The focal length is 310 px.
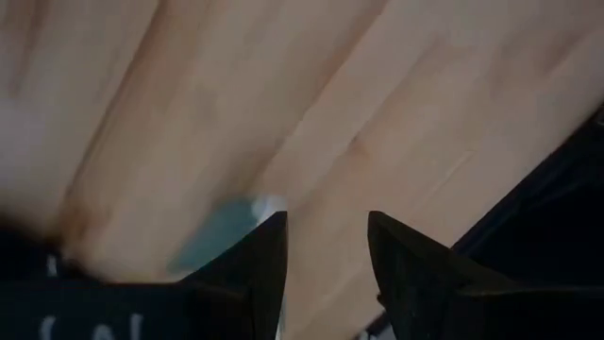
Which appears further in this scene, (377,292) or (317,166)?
(377,292)

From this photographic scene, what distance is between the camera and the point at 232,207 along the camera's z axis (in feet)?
0.935

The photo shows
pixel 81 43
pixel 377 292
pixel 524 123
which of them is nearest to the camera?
pixel 81 43

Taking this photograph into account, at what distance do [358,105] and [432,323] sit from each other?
0.692 ft

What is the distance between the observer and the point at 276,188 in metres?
0.279

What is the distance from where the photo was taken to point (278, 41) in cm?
23.4

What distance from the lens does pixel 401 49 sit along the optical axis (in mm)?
239

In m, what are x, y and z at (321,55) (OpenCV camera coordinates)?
(0.014, -0.092, 0.239)

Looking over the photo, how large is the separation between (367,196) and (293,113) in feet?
0.338

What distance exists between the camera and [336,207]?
289mm

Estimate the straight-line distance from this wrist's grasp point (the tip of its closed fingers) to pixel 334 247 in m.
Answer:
0.204

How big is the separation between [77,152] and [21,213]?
3.52 inches

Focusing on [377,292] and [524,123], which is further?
[377,292]

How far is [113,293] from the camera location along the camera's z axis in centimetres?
3.5

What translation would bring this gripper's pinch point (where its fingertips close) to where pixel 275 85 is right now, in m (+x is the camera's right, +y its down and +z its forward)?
(-0.033, -0.090, 0.137)

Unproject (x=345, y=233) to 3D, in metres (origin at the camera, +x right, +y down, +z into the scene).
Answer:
(0.041, 0.059, 0.300)

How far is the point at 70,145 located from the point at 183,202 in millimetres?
105

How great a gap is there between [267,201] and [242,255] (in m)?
0.215

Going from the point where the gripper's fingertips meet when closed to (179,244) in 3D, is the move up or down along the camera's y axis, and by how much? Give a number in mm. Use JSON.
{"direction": "down", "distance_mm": 51}

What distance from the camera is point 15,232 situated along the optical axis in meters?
0.287

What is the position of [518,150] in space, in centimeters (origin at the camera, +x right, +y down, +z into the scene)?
(19.3, -2.0, 27.2)

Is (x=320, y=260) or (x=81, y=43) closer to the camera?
(x=81, y=43)

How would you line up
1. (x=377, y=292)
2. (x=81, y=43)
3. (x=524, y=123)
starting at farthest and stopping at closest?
(x=377, y=292)
(x=524, y=123)
(x=81, y=43)

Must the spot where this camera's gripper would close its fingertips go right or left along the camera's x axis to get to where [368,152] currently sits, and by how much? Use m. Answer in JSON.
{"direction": "right", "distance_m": 0.047}

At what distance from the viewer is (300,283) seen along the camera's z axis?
0.320 metres

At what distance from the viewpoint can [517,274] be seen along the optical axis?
31.6 centimetres

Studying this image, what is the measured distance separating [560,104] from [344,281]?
0.255 meters
